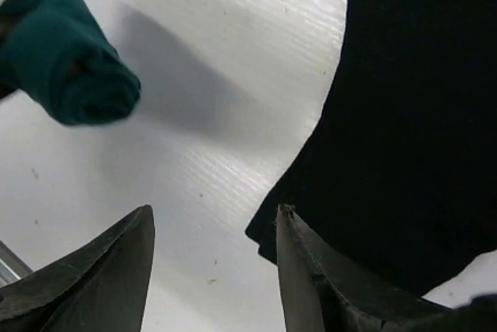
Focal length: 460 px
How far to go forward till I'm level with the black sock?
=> Roughly 5 cm.
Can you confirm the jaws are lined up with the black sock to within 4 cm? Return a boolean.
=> False
